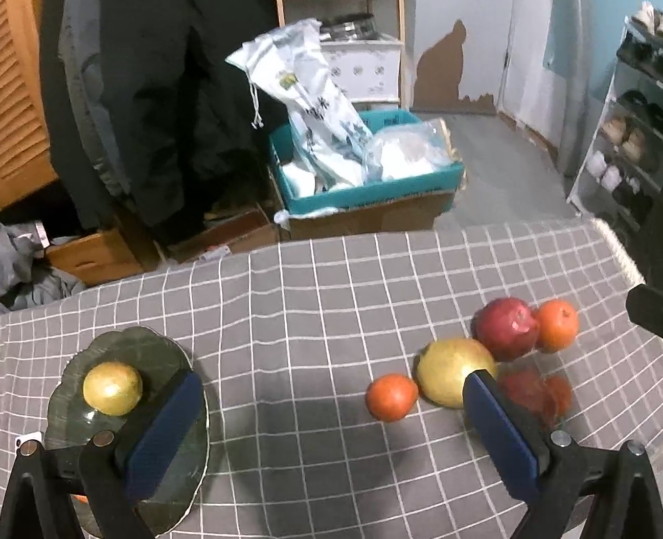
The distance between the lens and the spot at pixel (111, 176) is 503 mm.
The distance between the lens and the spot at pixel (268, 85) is 445 mm.
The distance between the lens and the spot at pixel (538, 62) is 1157 mm.
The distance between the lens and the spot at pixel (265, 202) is 833 mm.
